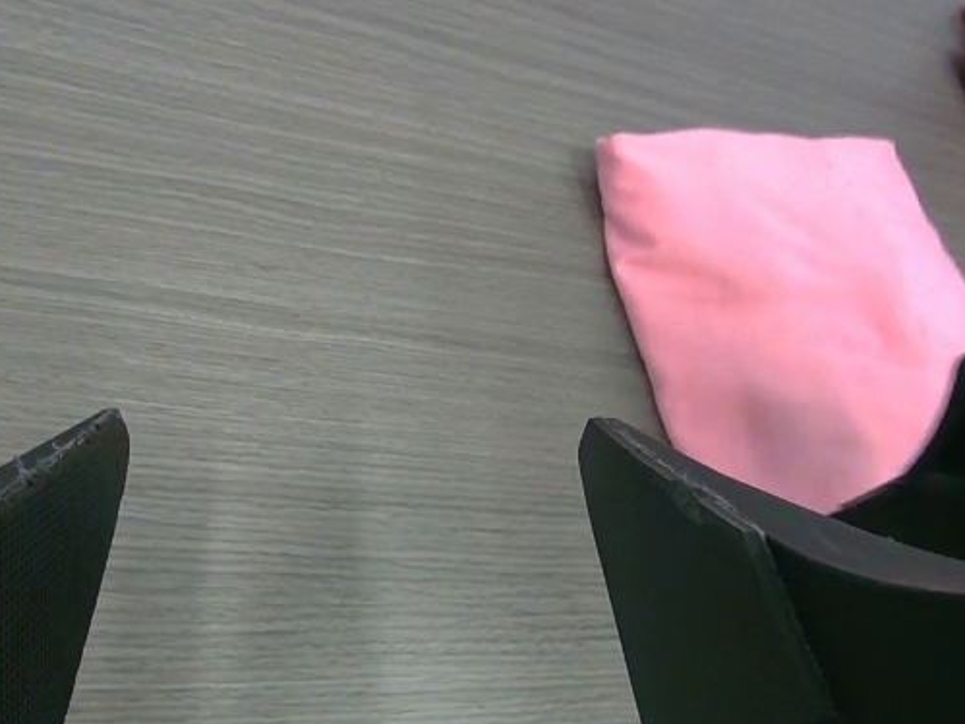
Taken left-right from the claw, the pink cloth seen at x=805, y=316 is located 7.9 inches right.
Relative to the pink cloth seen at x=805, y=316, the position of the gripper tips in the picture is lower.
